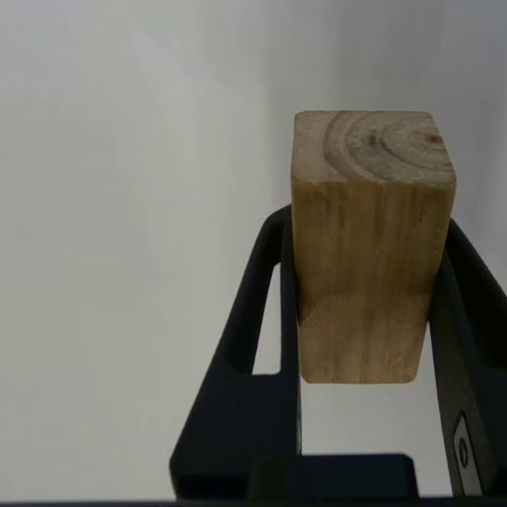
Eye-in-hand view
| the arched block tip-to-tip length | 64 millimetres |
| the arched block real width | 29 millimetres |
